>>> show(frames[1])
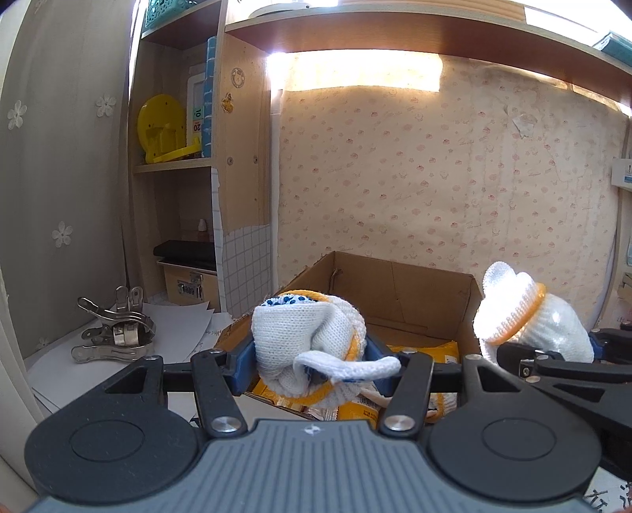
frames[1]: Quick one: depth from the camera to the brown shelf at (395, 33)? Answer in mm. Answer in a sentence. The range from the camera to the brown shelf at (395, 33) is 264 millimetres.
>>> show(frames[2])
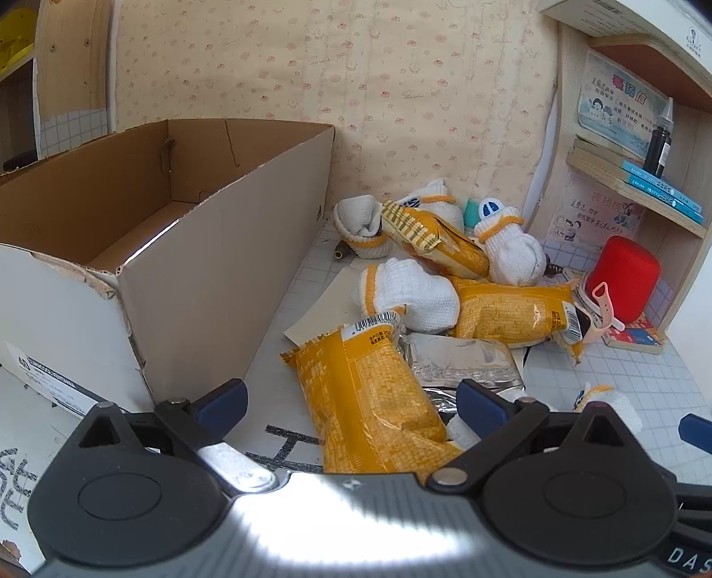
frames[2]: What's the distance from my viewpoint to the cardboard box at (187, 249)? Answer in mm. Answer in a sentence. Looking through the camera, the cardboard box at (187, 249) is about 104 millimetres away.
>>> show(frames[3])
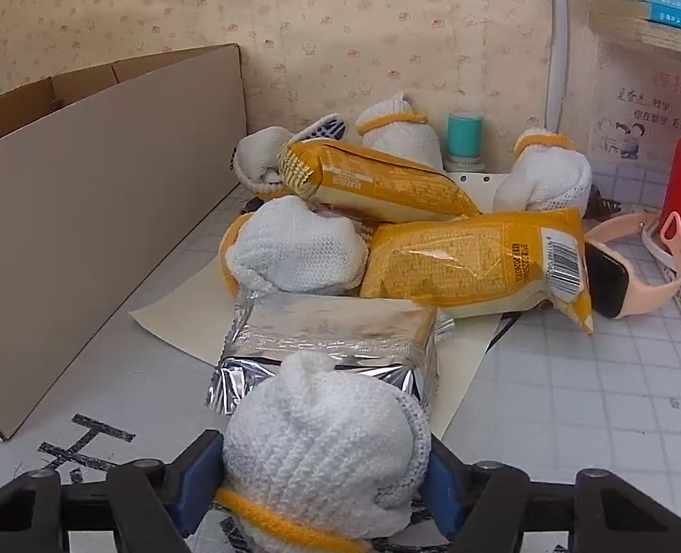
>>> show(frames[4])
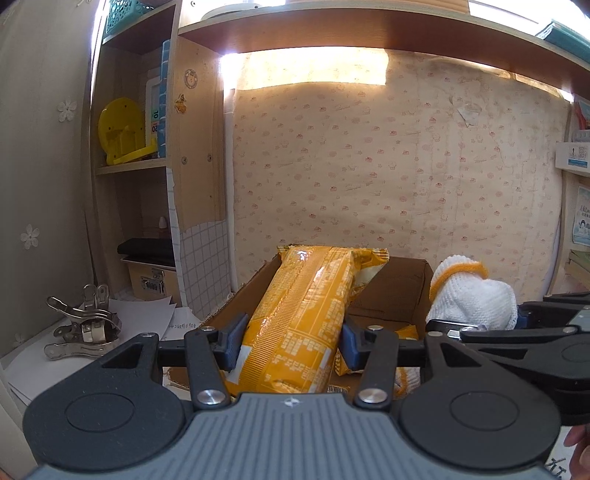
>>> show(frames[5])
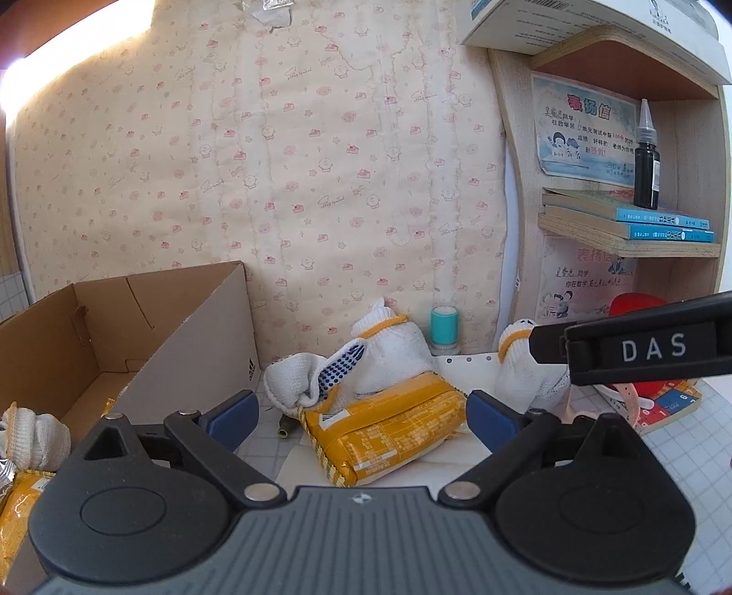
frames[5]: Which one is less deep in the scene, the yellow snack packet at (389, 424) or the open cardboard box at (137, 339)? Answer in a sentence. Of the yellow snack packet at (389, 424) and the open cardboard box at (137, 339), the lower depth value goes to the yellow snack packet.
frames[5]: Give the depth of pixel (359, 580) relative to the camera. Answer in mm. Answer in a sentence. Pixel (359, 580) is at a depth of 38 millimetres.
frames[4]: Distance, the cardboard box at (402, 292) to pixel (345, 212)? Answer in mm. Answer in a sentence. The estimated distance from pixel (345, 212) to the cardboard box at (402, 292) is 156 millimetres.
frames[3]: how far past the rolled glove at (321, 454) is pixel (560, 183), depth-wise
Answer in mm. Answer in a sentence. The depth of pixel (560, 183) minus the depth of the rolled glove at (321, 454) comes out to 140 millimetres.
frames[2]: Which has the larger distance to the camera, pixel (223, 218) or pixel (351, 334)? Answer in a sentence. Of pixel (223, 218) and pixel (351, 334), the camera is farther from pixel (351, 334).
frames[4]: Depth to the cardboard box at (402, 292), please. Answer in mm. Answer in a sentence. The picture puts the cardboard box at (402, 292) at a depth of 409 millimetres.
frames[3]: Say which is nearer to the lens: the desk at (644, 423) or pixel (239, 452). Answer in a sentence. Looking at the desk at (644, 423) and pixel (239, 452), what sits nearer the lens is pixel (239, 452).
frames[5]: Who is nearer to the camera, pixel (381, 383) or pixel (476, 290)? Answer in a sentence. From the camera's viewpoint, the closer of pixel (381, 383) and pixel (476, 290) is pixel (381, 383).
